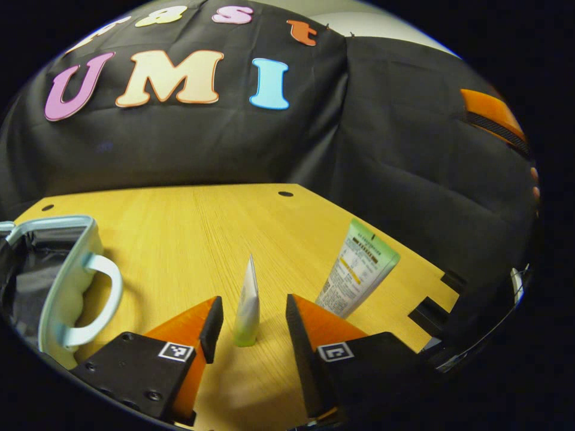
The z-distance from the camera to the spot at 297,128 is 67.1cm.
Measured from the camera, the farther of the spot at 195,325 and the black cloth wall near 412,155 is the black cloth wall near 412,155.
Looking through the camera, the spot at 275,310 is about 20.4cm away.
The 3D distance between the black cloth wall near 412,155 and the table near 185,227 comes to 99.9cm.
